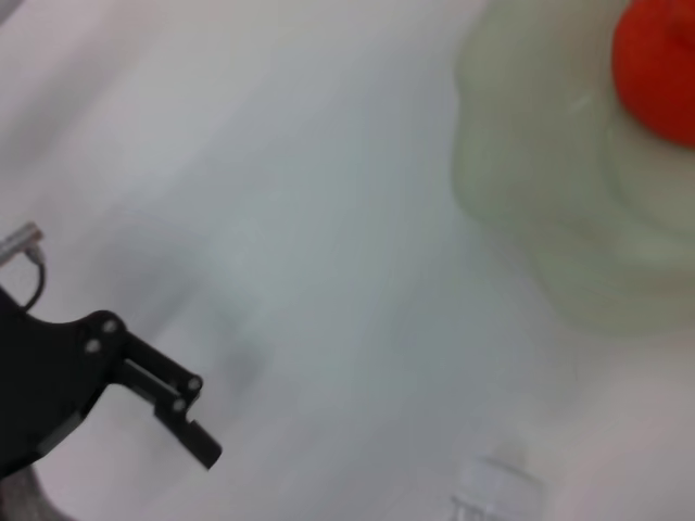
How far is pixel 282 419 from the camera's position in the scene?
1.112ft

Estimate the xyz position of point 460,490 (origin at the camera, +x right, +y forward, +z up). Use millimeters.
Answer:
(47, 292, -101)

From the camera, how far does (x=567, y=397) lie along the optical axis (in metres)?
0.288

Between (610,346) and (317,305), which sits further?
(317,305)

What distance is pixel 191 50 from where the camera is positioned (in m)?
0.464

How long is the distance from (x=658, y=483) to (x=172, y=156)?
1.103 ft

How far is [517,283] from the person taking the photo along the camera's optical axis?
313mm

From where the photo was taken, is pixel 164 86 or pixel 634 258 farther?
pixel 164 86

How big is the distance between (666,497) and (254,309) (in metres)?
0.219

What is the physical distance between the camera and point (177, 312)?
39.1 centimetres

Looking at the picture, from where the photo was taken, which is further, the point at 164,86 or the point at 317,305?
the point at 164,86

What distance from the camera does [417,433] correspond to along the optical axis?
30.8 cm

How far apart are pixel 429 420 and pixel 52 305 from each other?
268 mm

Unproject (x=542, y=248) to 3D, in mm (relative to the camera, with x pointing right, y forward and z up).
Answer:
(88, 309, 7)

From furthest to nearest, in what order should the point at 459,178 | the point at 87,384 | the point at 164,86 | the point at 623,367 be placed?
1. the point at 164,86
2. the point at 459,178
3. the point at 623,367
4. the point at 87,384

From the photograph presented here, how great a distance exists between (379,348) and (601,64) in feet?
0.569

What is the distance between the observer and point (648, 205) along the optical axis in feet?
0.975

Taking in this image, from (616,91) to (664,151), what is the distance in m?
0.037

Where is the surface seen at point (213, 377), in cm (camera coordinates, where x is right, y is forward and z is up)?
(-7.8, 36.5, -6.4)

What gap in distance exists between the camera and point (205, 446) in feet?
0.853

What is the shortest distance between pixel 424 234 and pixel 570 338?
90 millimetres

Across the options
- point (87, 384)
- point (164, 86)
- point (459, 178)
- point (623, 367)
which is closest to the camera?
point (87, 384)

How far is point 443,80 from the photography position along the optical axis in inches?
14.55
